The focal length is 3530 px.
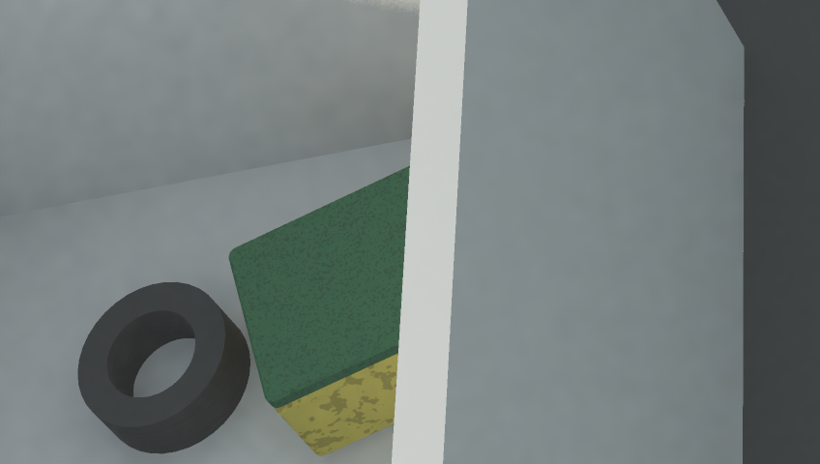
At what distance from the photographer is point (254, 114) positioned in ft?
3.815

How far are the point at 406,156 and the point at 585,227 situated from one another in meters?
0.216

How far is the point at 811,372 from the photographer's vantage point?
1.066 meters

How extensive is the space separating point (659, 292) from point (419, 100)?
14.8 cm

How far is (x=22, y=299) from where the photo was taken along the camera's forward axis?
1.203m

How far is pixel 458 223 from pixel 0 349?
1.191ft

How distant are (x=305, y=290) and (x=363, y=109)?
8.1 cm

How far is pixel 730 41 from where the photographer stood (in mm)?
1125

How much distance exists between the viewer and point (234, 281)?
116.9 centimetres

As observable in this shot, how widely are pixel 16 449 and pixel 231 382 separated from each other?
83 mm

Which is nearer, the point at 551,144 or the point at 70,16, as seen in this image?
the point at 551,144

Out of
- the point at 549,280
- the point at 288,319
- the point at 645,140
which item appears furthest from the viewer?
the point at 288,319

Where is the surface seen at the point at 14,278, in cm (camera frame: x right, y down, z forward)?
(-13.6, 1.6, 120.9)

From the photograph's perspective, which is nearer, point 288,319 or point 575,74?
point 575,74

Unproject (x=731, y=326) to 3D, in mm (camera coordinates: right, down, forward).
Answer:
(98, 29, 1072)

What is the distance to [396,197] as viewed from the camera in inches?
43.61

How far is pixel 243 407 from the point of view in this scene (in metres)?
1.141

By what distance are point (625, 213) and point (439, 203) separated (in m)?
0.133

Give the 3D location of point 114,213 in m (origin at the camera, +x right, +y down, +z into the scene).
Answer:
(-0.101, -0.006, 1.206)

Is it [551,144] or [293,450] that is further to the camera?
[293,450]

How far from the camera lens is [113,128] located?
3.852 feet

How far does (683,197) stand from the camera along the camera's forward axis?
104.8 cm

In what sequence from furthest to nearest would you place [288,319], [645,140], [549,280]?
[288,319] → [645,140] → [549,280]
